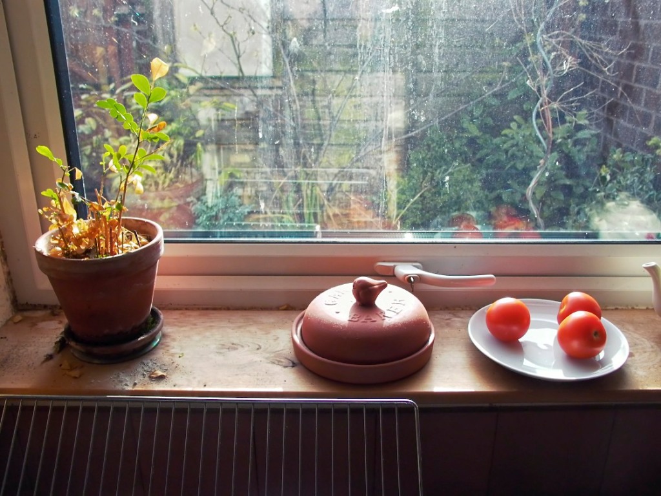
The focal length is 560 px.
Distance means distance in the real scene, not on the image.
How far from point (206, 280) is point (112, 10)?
499 mm

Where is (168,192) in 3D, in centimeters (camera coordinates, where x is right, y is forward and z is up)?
(-30, 105, 10)

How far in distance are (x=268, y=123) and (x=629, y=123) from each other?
65cm

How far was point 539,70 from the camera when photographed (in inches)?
38.5

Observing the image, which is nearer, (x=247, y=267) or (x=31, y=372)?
(x=31, y=372)

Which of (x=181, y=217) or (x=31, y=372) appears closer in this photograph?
(x=31, y=372)

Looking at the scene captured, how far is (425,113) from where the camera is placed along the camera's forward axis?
3.28 feet

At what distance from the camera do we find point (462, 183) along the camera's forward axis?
41.2 inches

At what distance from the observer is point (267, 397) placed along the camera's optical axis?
0.86 meters

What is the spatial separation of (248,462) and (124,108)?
23.9 inches

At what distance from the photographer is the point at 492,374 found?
0.90 m

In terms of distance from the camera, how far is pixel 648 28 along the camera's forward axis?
962 mm

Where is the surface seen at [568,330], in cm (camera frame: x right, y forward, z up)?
(37, 87, -13)

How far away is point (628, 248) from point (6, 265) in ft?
3.83

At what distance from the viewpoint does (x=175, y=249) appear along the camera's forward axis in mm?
1062

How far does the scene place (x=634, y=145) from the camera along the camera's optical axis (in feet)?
3.36

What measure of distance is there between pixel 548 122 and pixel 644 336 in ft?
1.38

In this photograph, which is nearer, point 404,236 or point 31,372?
point 31,372

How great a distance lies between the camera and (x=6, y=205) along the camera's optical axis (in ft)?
3.28

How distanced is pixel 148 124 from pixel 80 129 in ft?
0.40

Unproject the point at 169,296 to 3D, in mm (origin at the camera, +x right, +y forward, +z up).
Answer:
(-312, 1086, -93)
